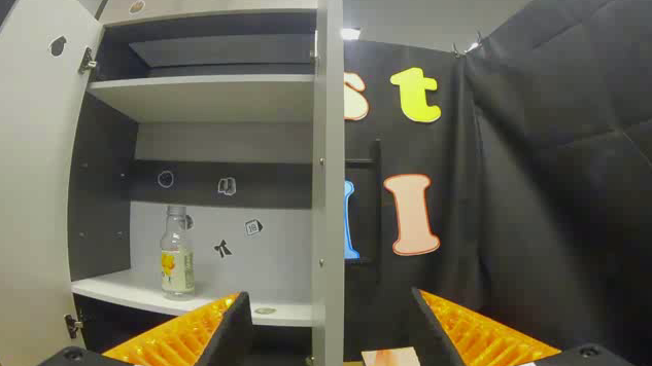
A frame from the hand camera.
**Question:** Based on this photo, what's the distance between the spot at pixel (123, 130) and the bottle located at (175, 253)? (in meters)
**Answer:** About 0.429 m.

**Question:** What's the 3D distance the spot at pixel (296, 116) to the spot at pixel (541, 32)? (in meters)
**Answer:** About 0.900 m.

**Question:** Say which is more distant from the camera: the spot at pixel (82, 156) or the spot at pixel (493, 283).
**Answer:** The spot at pixel (493, 283).

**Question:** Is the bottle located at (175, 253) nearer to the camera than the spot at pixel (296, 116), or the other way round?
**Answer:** The bottle located at (175, 253).

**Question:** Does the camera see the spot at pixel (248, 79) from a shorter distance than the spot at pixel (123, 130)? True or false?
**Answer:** True.

